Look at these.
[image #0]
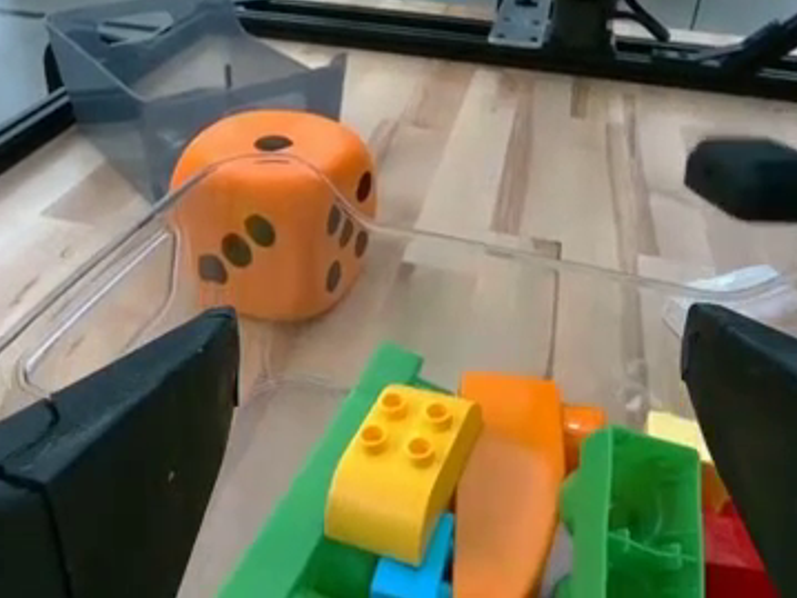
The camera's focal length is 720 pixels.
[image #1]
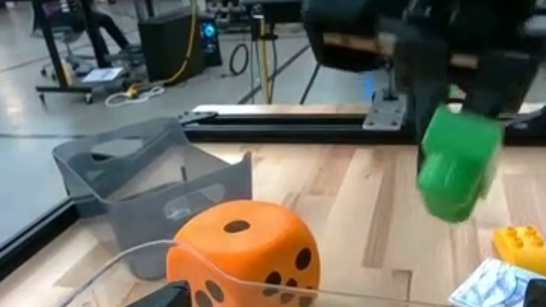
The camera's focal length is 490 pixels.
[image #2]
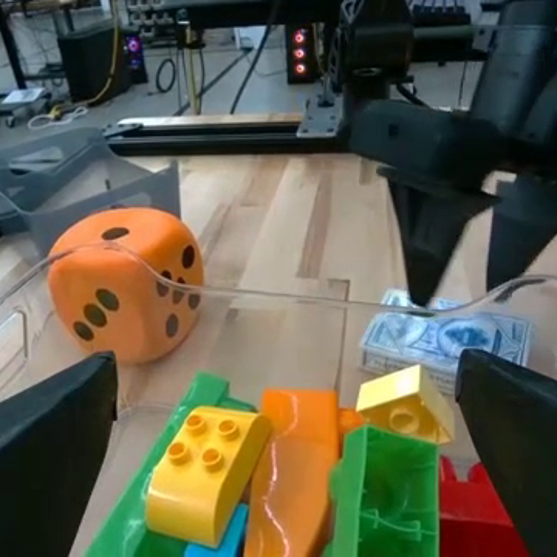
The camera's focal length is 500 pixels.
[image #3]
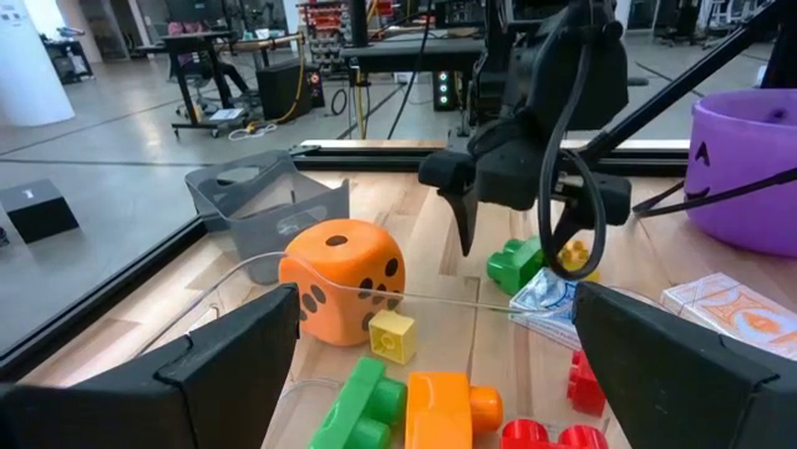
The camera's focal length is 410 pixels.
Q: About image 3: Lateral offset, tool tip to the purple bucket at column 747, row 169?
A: right: 30.6 centimeters
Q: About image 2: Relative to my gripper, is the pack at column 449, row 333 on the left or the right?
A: right
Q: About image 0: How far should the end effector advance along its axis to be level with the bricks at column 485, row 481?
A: 9.7 centimeters
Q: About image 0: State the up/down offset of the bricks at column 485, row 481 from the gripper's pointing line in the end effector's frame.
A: down: 11.1 centimeters
